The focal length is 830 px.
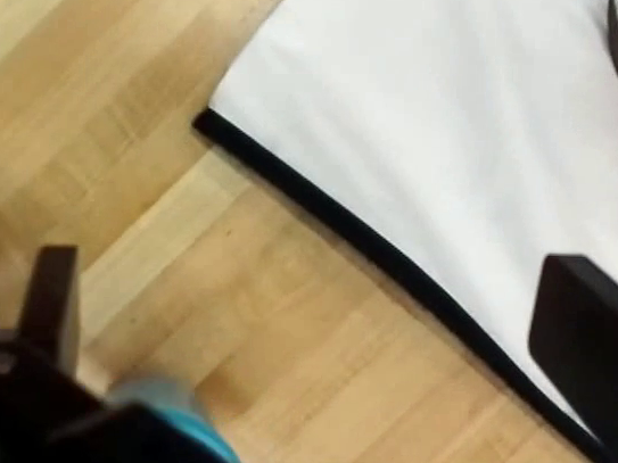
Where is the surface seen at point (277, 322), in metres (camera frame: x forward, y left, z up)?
(0.419, 0.017, -0.045)

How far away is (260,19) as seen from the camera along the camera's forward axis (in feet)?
1.358

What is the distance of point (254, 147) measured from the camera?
406 millimetres

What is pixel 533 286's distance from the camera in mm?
434

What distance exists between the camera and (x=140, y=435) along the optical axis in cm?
9.0

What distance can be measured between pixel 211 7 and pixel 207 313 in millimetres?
153

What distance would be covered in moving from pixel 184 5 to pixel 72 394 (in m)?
0.334

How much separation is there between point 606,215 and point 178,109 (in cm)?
21.5

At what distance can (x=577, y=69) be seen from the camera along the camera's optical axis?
0.437 metres

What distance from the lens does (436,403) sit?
433mm

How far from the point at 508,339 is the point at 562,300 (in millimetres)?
280

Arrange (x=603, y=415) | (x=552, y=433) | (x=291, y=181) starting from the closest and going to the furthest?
(x=603, y=415) → (x=291, y=181) → (x=552, y=433)

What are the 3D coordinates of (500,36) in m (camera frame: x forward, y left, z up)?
(0.430, -0.092, 0.096)

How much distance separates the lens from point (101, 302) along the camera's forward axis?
0.405 metres

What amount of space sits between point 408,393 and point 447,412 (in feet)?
0.071

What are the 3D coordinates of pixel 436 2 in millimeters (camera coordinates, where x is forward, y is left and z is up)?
(424, -61, 113)

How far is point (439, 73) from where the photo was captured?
425 millimetres

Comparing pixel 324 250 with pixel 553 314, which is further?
pixel 324 250

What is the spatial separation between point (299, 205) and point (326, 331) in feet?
0.210

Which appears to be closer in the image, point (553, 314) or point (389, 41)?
point (553, 314)

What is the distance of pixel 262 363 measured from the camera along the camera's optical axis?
0.418 m

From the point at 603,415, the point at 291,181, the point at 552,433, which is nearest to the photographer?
the point at 603,415
